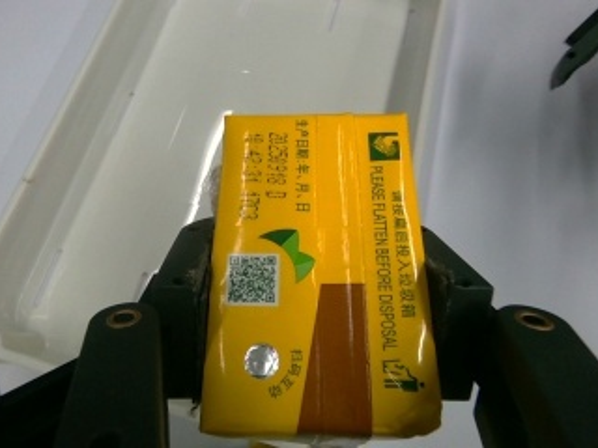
> Find the depth of the surface at column 245, row 146.
It's about 3.6 inches away.
> If I'm looking through this camera, how far away is the surface at column 481, row 47?
Maybe 11.4 inches.
> depth of the surface at column 361, row 86
Maybe 10.8 inches.
> Farther one, the surface at column 326, row 407 or the surface at column 318, row 140?
The surface at column 318, row 140 is the farther one.
> Quick check: how far is the surface at column 318, row 140 from the surface at column 245, row 146?
About 0.7 inches apart.
> Which lies at the greater depth: the surface at column 86, row 32 or the surface at column 372, row 338?
The surface at column 86, row 32 lies farther out.
